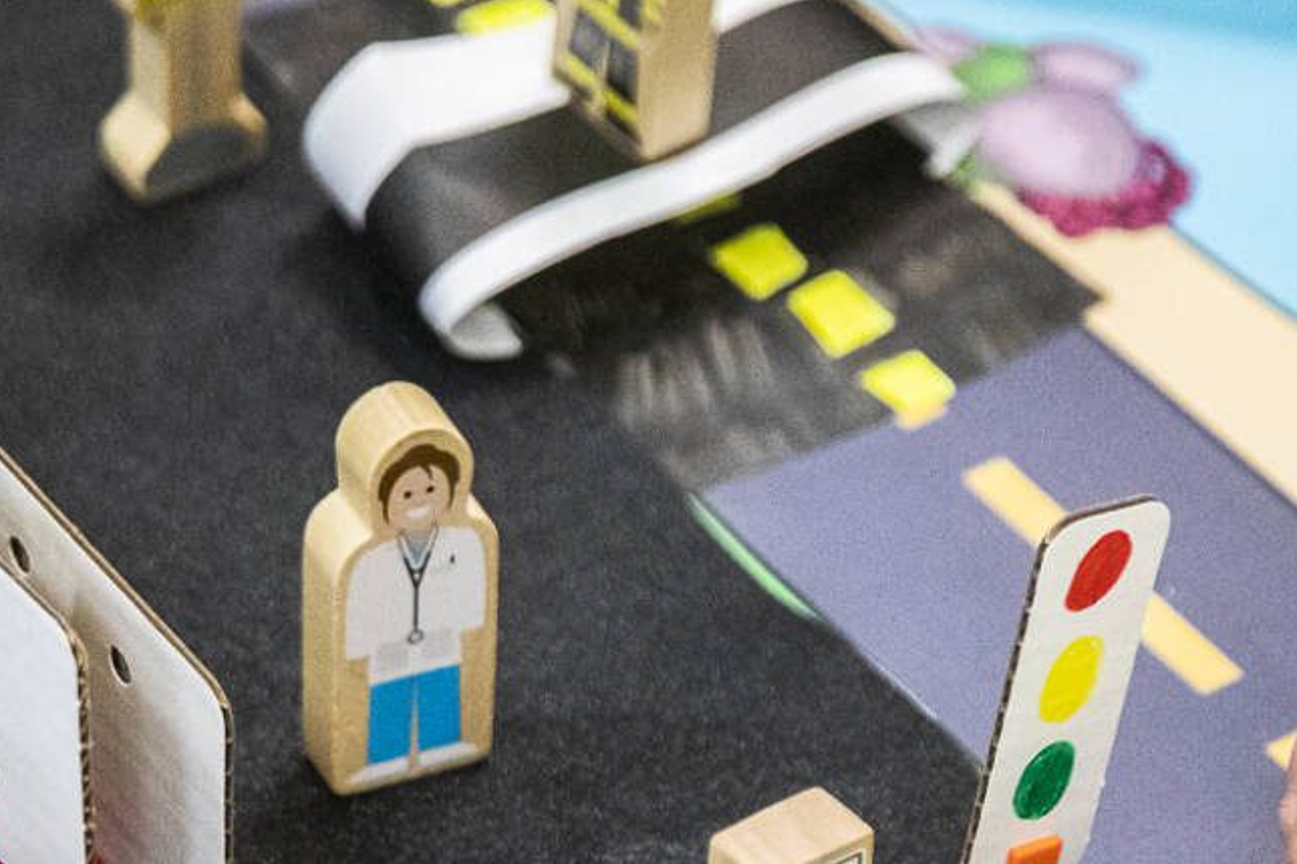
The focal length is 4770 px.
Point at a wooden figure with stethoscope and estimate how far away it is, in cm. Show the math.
Location: (399, 599)
Opposite edges: (393, 782), (403, 383)
Size in pixels = √((403 - 393)² + (782 - 383)²) = 399 px
Actual size ≈ 7.2 cm
Depth = focal length · actual size / size in pixels = 4770 · 7.2 / 399 = 86.1 cm
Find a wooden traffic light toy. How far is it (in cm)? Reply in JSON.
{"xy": [1046, 764], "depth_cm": 83.6}
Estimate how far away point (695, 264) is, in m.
0.997
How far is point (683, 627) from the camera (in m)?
0.916
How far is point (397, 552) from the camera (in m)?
0.852
